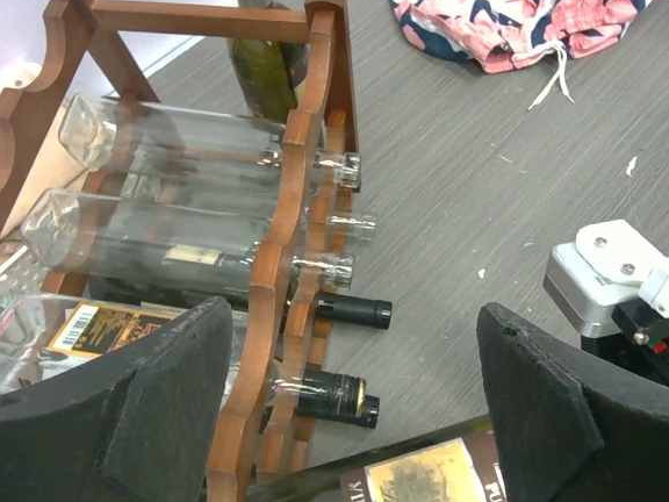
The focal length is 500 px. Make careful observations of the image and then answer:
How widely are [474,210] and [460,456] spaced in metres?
0.353

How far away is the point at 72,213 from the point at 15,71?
31.3 centimetres

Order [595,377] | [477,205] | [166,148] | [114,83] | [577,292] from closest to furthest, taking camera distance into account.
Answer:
1. [595,377]
2. [577,292]
3. [166,148]
4. [114,83]
5. [477,205]

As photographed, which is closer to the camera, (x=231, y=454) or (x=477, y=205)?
(x=231, y=454)

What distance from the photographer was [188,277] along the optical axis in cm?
40.7

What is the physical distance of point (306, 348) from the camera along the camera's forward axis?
15.87 inches

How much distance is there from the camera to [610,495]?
0.068m

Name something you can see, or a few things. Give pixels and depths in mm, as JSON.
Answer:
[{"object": "label", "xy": [427, 486], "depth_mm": 271}]

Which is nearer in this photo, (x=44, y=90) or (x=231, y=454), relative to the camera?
(x=231, y=454)

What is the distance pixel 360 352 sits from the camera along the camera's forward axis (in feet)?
1.715

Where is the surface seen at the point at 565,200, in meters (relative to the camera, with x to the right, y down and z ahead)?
(0.269, -0.059, 0.571)

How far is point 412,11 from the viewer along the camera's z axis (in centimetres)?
66.0

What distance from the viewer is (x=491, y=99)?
63.6 centimetres

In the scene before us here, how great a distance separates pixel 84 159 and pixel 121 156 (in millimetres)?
30

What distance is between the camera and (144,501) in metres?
0.091

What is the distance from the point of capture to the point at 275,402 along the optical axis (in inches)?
14.30

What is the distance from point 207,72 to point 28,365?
47.3 cm

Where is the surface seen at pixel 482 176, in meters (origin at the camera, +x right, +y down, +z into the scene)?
(0.178, -0.090, 0.593)
